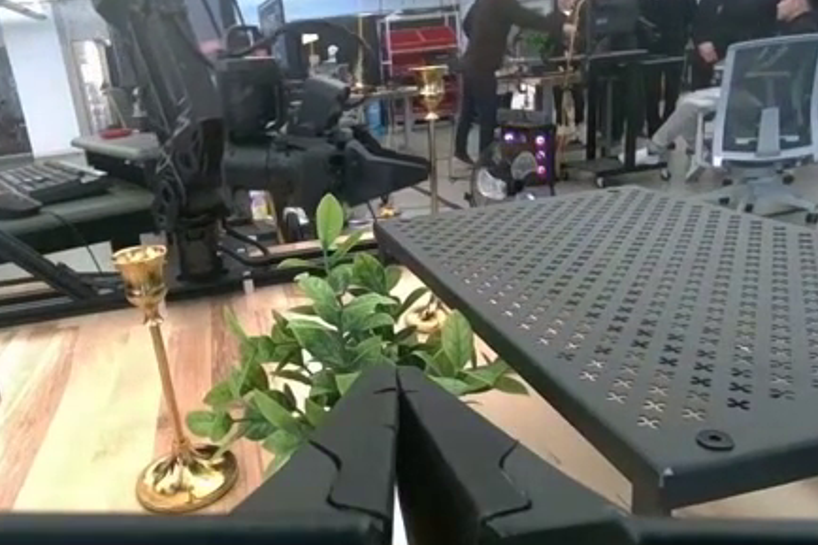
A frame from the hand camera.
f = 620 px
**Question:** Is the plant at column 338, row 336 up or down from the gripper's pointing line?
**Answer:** down

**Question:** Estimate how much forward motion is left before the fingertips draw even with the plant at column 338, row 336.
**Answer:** 14.5 cm

